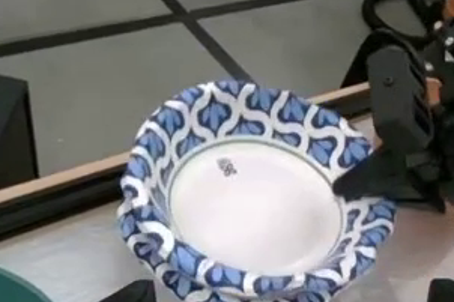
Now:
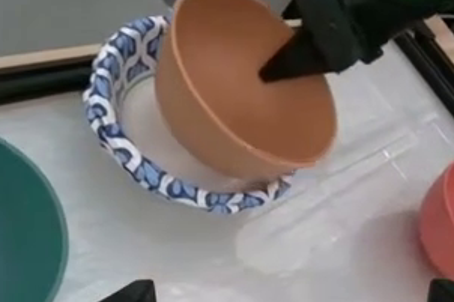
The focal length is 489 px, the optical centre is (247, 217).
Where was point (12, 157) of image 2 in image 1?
[28, 290]
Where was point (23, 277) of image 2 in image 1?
out of view
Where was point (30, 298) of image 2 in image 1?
out of view
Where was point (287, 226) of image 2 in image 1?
out of view
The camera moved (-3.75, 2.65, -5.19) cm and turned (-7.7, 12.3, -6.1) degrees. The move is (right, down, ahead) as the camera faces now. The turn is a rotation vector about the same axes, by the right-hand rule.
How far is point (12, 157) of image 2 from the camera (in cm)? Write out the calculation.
In image 1: (28, 290)
Lens distortion: small
With the camera's turn undone = (28, 290) rotated by (7.7, -12.3, 6.1) degrees = (-115, 196)
Shift in x = -115 - 12 = -127 px
Pixels from centre = -115 - 247 = -362 px
Depth = (focal length * move right - pixels from centre * move ahead) / shift = (489 * (-3.75) - (-362) * (-5.19)) / (-127) = (-1833.75 - 1878.78) / (-127) = -3712.53 / (-127) = 29.2 cm
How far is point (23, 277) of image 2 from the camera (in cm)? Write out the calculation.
In image 1: out of view, so can't triangulate
Depth ≈ 30.2 cm
